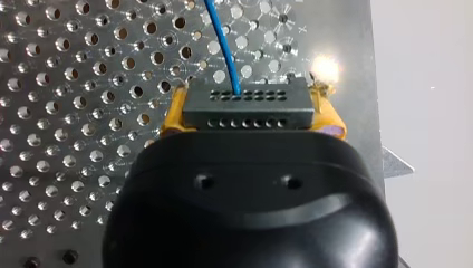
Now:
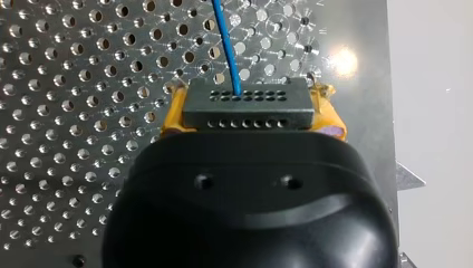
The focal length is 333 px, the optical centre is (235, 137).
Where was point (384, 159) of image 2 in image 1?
[369, 142]
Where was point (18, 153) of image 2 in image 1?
out of view
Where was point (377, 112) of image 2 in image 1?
[360, 90]
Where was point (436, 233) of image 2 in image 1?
[427, 225]
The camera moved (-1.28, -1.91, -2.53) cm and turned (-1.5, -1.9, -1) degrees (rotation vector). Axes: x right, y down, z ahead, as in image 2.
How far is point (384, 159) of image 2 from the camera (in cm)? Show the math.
Same point in image 1: (369, 142)
Lens distortion: small
Without the rotation = (369, 142) rotated by (1.5, 1.9, 1) degrees = (382, 136)
Shift in y = 136 - 159 = -23 px
Pixels from centre = 136 - 137 = -1 px
Depth = (focal length * move down - pixels from centre * move ahead) / shift = (333 * (-1.91) - (-1) * (-2.53)) / (-23) = (-636.03 - 2.53) / (-23) = -638.56 / (-23) = 27.8 cm
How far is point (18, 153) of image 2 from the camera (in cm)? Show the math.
Same point in image 1: out of view, so can't triangulate
Estimated depth: about 27.1 cm
